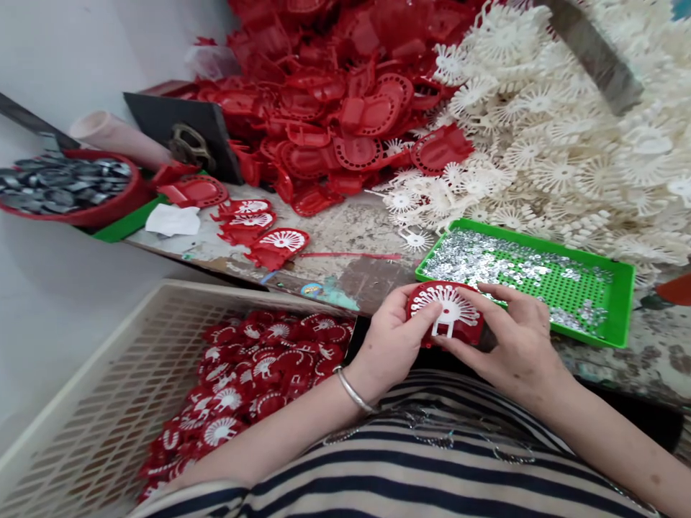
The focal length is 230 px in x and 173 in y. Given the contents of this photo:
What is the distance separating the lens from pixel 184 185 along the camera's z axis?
515mm

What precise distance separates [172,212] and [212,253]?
0.426ft

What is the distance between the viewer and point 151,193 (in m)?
0.51

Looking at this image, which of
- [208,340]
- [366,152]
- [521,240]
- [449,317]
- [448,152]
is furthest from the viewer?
[208,340]

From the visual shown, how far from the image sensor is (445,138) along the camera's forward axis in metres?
0.34

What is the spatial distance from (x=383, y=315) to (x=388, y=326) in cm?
1.5

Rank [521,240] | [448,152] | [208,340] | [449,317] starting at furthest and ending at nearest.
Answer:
[208,340], [448,152], [521,240], [449,317]

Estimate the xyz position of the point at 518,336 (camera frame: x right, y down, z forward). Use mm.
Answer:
(144, 86, 167)

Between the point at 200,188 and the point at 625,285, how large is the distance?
0.74 meters

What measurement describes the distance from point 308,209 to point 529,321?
0.42 m

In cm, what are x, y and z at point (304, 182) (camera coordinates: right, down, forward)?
(-8.2, -21.1, 50.5)

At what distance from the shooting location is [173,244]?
0.48 meters

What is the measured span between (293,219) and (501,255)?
0.37 metres

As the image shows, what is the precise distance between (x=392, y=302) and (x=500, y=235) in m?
0.23

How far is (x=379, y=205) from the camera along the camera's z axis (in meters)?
0.43

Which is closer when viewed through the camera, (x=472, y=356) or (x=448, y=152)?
(x=472, y=356)

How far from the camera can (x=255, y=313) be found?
98.2cm

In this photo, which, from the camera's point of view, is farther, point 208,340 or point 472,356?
point 208,340

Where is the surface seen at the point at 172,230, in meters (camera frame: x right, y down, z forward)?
(-0.303, -0.069, 0.478)

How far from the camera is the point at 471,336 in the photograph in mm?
212

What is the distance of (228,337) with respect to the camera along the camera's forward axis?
0.93m

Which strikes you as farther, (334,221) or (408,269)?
(334,221)

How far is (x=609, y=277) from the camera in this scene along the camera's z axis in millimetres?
255
